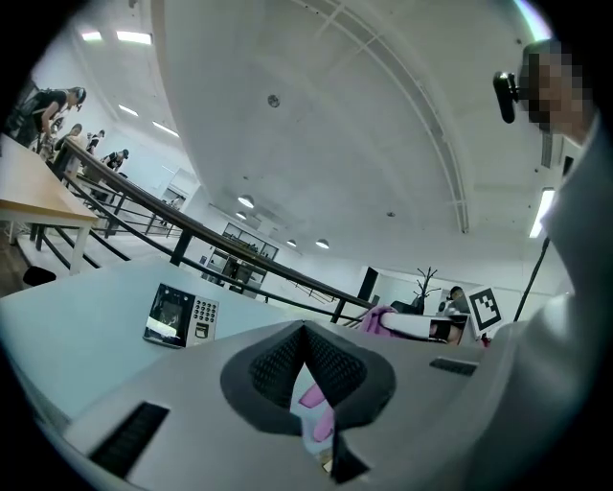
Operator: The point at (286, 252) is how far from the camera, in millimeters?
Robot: 7448
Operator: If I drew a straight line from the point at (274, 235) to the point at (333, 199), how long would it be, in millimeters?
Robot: 3740
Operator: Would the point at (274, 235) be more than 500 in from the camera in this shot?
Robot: no
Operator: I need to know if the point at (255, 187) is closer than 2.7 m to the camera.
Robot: no
